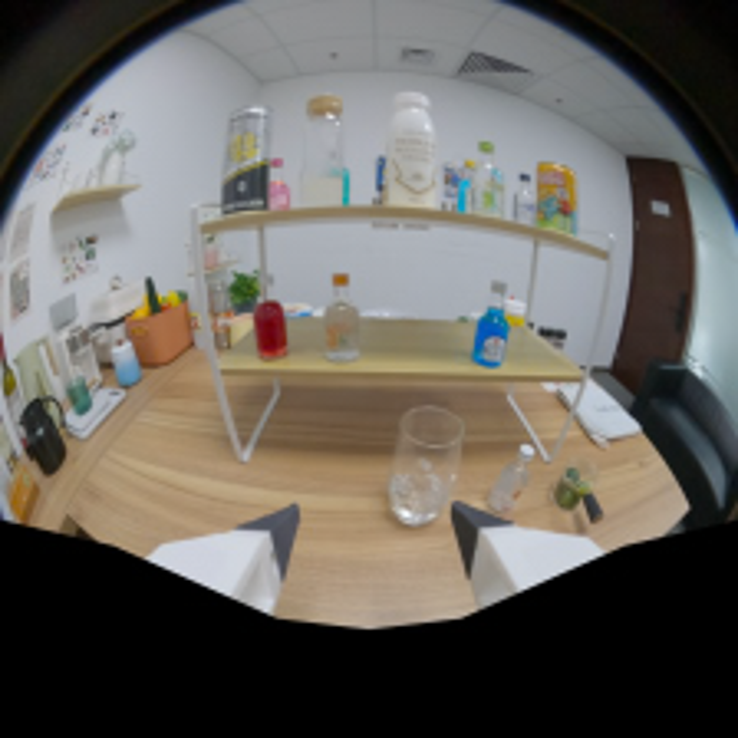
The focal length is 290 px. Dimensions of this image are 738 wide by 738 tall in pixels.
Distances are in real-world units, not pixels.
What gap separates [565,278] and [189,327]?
2.598 meters

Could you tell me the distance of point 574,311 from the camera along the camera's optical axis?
6.760ft

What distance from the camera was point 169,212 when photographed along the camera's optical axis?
93.3 centimetres

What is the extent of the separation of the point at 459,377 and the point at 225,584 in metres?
0.297

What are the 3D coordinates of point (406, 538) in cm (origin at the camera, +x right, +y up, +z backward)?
(4.3, -19.1, -28.7)

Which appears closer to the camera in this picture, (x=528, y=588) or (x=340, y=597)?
(x=528, y=588)

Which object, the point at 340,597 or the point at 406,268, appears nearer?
the point at 340,597

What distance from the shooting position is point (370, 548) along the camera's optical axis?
27.6 centimetres

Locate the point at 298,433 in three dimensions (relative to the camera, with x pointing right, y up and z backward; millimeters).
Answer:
(-116, -102, -455)

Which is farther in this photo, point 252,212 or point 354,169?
point 354,169

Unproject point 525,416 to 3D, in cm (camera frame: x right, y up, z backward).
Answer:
(30.1, -8.8, -49.2)

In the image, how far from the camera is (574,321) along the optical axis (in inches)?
82.82

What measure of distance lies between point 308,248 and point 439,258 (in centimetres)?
96.2

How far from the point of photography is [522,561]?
0.062 metres

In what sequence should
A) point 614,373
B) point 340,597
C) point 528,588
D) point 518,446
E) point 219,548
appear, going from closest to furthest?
1. point 528,588
2. point 219,548
3. point 340,597
4. point 518,446
5. point 614,373

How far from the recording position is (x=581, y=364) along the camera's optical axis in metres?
2.290

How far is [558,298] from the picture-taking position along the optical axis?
202.1 centimetres

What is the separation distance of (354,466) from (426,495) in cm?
15.3

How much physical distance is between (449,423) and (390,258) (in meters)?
1.887

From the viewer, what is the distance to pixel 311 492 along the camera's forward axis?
1.137 ft

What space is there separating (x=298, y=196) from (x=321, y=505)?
206.5 cm

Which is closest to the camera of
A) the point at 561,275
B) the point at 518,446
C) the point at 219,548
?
the point at 219,548

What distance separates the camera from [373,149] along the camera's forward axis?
1581mm
